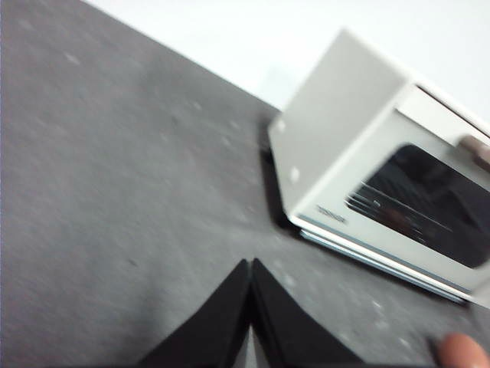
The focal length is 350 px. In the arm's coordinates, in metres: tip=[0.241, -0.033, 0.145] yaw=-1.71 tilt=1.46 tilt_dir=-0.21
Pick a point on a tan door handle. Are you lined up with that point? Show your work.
Tan door handle: pixel (477, 152)
Spot straight below the gripper: below the picture
Gap right in the picture ≈ 0.182 m
Gap up in the picture ≈ 0.179 m
Picture right, in the arm's axes = (cos(yaw), sin(yaw)) = (cos(-1.71), sin(-1.71)) = (-0.139, -0.990)
Picture up, in the arm's axes = (-sin(yaw), cos(yaw)) = (0.990, -0.139)
Move = gap right × picture right + gap up × picture up = 0.182 × (-0.139, -0.990) + 0.179 × (0.990, -0.139) = (0.152, -0.205) m
Goal = tip + move = (0.241, -0.033) + (0.152, -0.205) = (0.393, -0.238) m
Distance to move = √(0.152² + (-0.205)²) = 0.255 m
Lined up (within 0.02 m)? 0.255 ≥ 0.02, so no
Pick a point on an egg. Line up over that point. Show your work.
Egg: pixel (460, 352)
Spot straight below the gripper: below the picture
Gap right in the picture ≈ 0.305 m
Gap up in the picture ≈ 0.138 m
Picture right, in the arm's axes = (cos(yaw), sin(yaw)) = (cos(-1.71), sin(-1.71)) = (-0.139, -0.990)
Picture up, in the arm's axes = (-sin(yaw), cos(yaw)) = (0.990, -0.139)
Move = gap right × picture right + gap up × picture up = 0.305 × (-0.139, -0.990) + 0.138 × (0.990, -0.139) = (0.094, -0.321) m
Goal = tip + move = (0.241, -0.033) + (0.094, -0.321) = (0.335, -0.354) m
Distance to move = √(0.094² + (-0.321)²) = 0.334 m
Lined up to begin with (within 0.02 m)? 0.334 ≥ 0.02, so no
